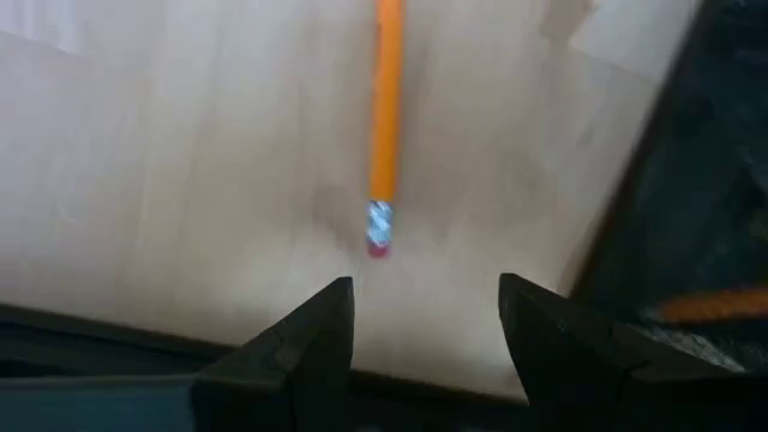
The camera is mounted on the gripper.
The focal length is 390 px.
What's the offset between my fingertips and the orange pencil, per axis of my own frame in mm? No need to be exact. 12 left / 33 up / 8 forward
